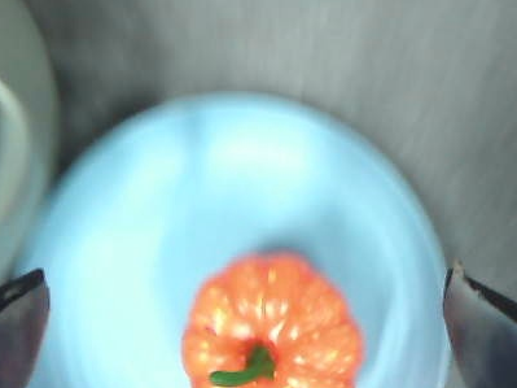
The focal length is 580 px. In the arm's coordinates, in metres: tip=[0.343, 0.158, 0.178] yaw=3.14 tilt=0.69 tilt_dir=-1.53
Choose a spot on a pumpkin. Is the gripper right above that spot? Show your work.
Pumpkin: at (270, 361)
Where the gripper would land: (254, 319)
Offset right in the picture ≈ 0.006 m
Offset up in the picture ≈ -0.015 m
Picture right, in the arm's axes = (cos(yaw), sin(yaw)) = (cos(3.14), sin(3.14)) = (-1.000, 0.002)
Picture up, in the arm's axes = (-sin(yaw), cos(yaw)) = (-0.002, -1.000)
Move = offset right * picture right + offset up * picture up = 0.006 * (-1.000, 0.002) + (-0.015) * (-0.002, -1.000) = (-0.006, 0.015) m
Goal = tip + move = (0.343, 0.158) + (-0.006, 0.015) = (0.337, 0.173) m
Length of the move = sqrt((-0.006)^2 + 0.015^2) = 0.016 m
Lined up (within 0.02 m)? 0.016 < 0.02, so yes
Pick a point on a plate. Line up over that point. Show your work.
Plate: at (122, 292)
Where the gripper would land: (254, 319)
Offset right in the picture ≈ -0.067 m
Offset up in the picture ≈ 0.018 m
Picture right, in the arm's axes = (cos(yaw), sin(yaw)) = (cos(3.14), sin(3.14)) = (-1.000, 0.002)
Picture up, in the arm's axes = (-sin(yaw), cos(yaw)) = (-0.002, -1.000)
Move = offset right * picture right + offset up * picture up = -0.067 * (-1.000, 0.002) + 0.018 * (-0.002, -1.000) = (0.067, -0.018) m
Goal = tip + move = (0.343, 0.158) + (0.067, -0.018) = (0.410, 0.140) m
Length of the move = sqrt(0.067^2 + (-0.018)^2) = 0.069 m
Lined up already (within 0.02 m)? 0.069 >= 0.02, so no
